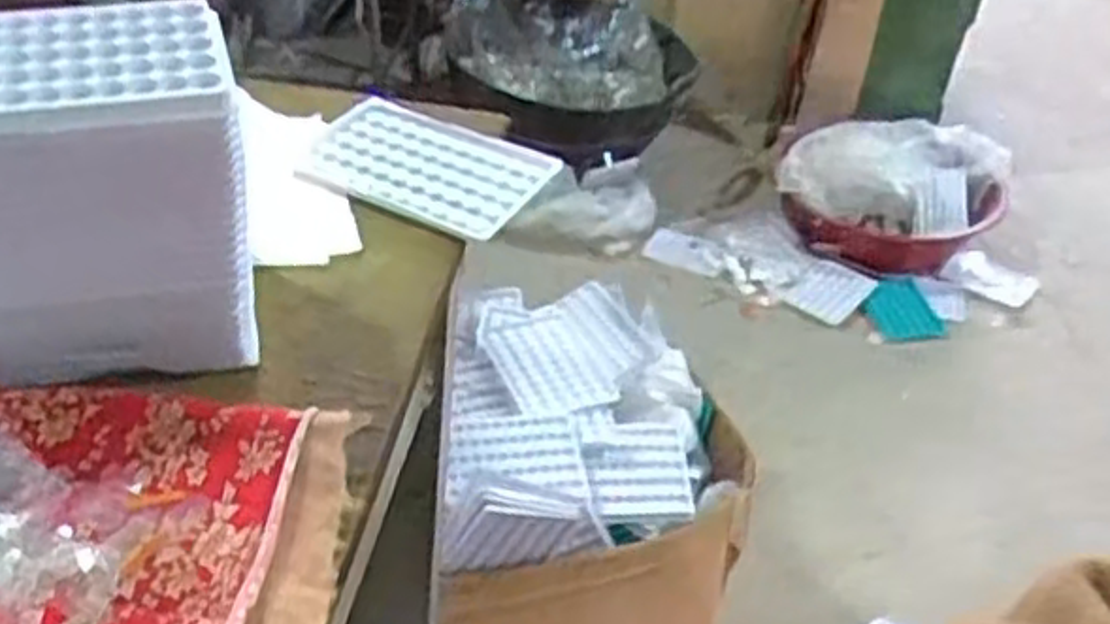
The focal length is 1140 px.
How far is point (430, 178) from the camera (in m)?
0.63
